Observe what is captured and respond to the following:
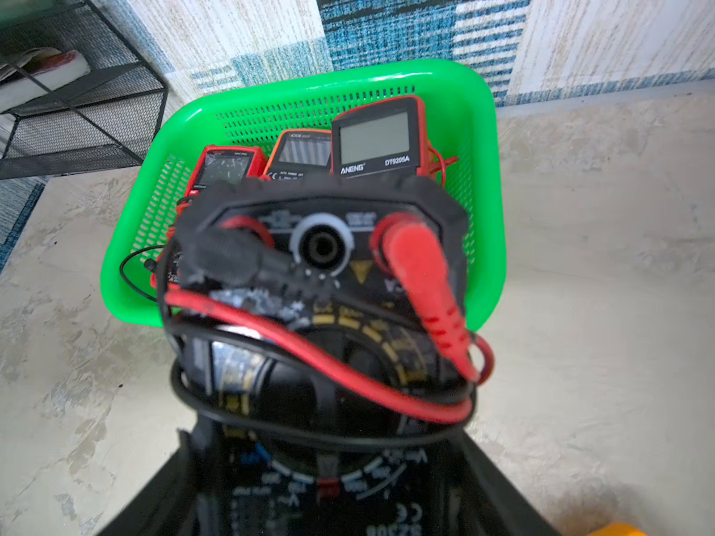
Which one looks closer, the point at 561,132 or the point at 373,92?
the point at 373,92

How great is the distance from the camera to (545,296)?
0.302 meters

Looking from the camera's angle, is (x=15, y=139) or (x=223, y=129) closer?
(x=223, y=129)

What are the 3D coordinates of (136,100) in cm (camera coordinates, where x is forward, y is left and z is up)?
(42.0, 33.2, 23.4)

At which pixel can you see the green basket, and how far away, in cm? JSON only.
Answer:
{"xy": [324, 81], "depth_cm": 32.6}

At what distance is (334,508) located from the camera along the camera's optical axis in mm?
74

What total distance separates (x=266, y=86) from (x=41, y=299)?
46.7 centimetres

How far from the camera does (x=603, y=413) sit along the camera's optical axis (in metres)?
0.263

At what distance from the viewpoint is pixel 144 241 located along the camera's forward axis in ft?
1.060

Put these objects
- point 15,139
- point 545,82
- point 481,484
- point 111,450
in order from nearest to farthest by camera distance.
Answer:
1. point 481,484
2. point 111,450
3. point 545,82
4. point 15,139

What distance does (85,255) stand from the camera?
444 millimetres

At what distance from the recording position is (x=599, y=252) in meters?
0.308

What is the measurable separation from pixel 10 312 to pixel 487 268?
2.240 feet

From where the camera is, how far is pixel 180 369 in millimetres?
71

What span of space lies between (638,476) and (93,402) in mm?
548

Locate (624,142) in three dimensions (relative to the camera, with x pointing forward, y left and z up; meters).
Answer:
(0.344, -0.278, 0.123)

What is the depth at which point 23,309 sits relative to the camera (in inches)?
16.84

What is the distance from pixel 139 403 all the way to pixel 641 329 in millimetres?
514

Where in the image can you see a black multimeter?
(324, 278)
